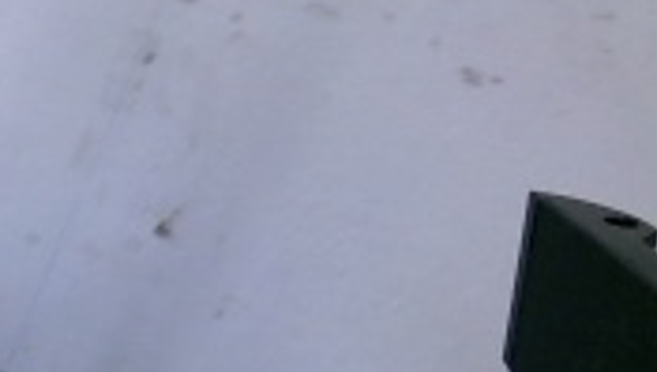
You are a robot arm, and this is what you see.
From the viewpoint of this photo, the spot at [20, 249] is 34 cm away.
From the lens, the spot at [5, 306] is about 33 cm away.
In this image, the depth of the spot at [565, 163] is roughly 36 cm.
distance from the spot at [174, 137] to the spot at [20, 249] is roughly 8 cm
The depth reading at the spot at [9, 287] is 33 cm.
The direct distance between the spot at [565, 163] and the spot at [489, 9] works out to 7 cm.
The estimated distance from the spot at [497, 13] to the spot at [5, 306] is 24 cm.
